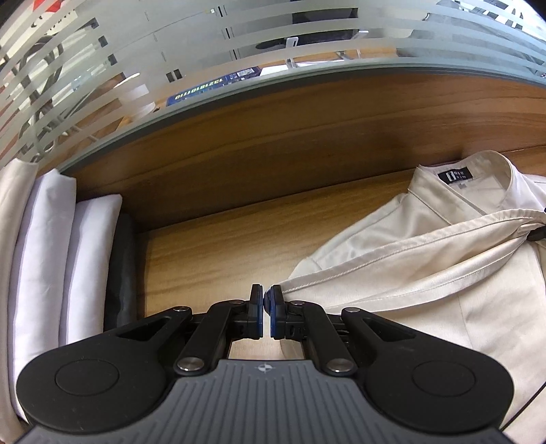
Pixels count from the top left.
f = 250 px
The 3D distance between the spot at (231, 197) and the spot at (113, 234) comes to 14.8cm.
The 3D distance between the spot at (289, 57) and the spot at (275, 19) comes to 3.9cm.
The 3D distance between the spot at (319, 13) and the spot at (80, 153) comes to 28.4cm.
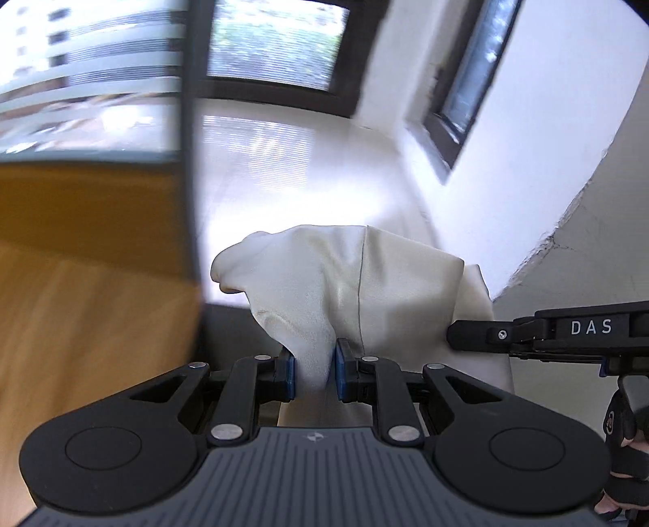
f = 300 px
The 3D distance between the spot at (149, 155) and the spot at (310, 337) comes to 18.9cm.
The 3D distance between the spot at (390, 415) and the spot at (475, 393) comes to 3.1cm.
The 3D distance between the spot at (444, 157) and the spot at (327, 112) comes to 57.9cm.
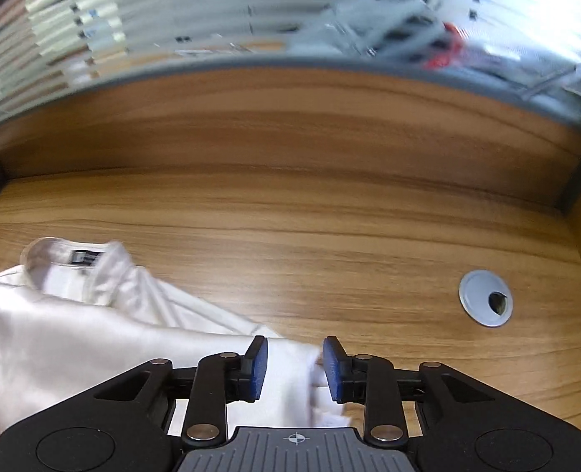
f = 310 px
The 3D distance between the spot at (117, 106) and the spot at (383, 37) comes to 30.4cm.
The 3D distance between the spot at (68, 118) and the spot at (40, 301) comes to 27.7cm.
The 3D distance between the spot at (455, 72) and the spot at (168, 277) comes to 32.4cm.
